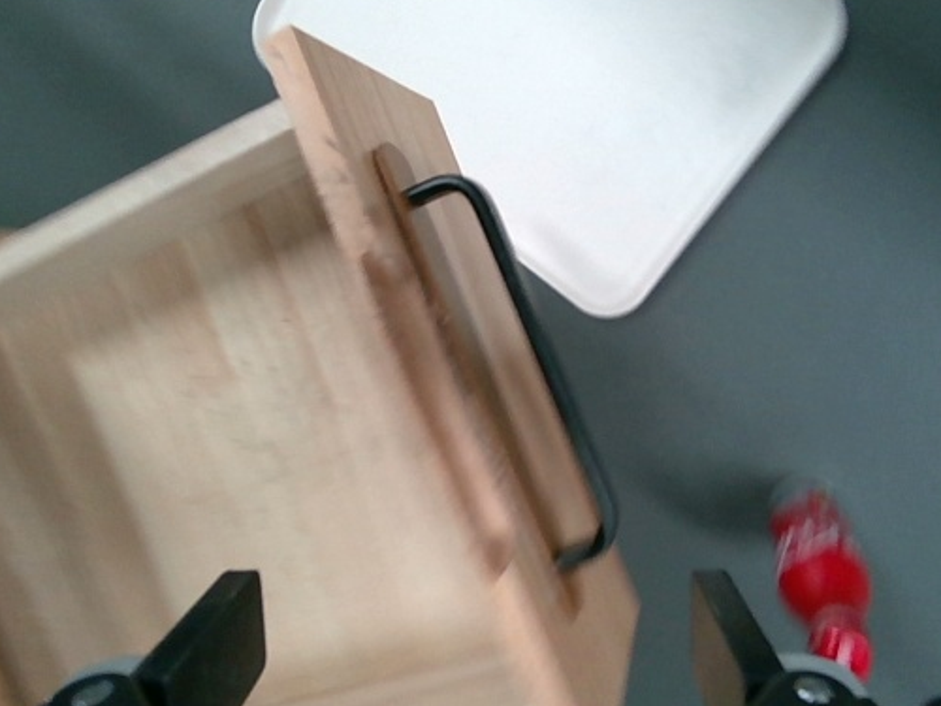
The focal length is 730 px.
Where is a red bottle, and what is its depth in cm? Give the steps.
Pixel: (821, 567)
Endpoints: (777, 584), (867, 574)
Span in pixels = √((867 − 777)² + (584 − 574)²) = 91 px
Actual span ≈ 5.0 cm
Depth = focal length × actual span ÷ span in pixels = 730 × 5.0 ÷ 91 = 40.1 cm
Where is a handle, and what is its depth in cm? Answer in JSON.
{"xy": [437, 187], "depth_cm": 24.3}
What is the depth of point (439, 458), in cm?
22.3
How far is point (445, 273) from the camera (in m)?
0.25
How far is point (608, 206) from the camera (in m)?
0.54
